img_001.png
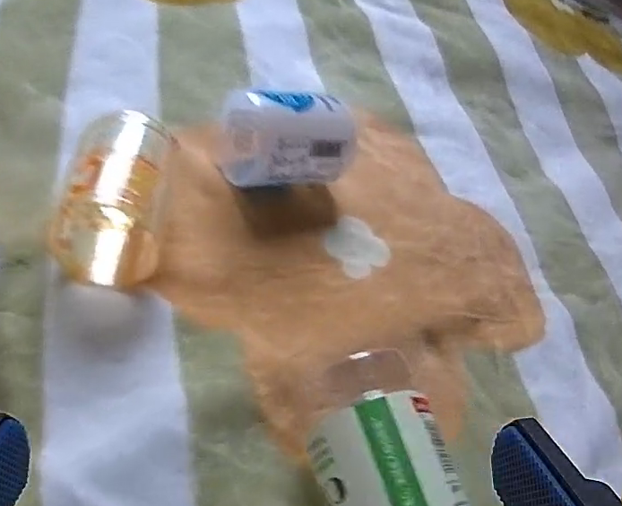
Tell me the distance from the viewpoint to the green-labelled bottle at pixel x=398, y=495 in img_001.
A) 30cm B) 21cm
B
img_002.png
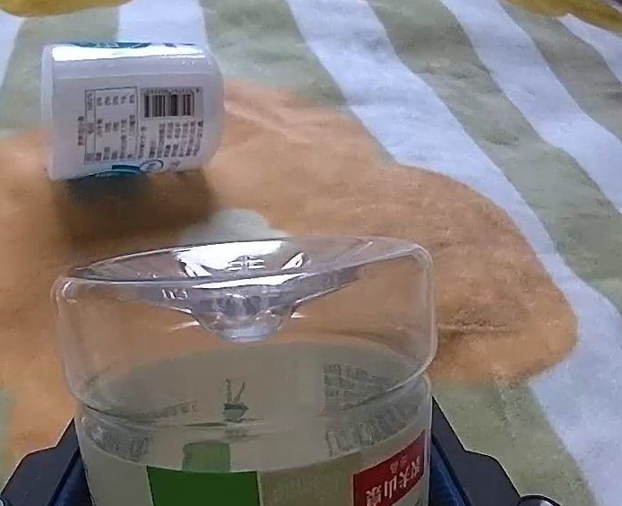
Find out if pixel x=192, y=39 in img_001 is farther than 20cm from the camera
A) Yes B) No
A
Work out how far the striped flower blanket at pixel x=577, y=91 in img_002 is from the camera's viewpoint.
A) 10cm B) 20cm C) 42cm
C
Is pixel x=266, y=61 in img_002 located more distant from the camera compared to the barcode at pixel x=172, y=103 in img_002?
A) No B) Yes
B
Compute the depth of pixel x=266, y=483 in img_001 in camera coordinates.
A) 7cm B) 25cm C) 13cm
B
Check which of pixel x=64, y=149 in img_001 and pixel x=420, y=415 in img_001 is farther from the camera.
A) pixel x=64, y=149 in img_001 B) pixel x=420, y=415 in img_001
A
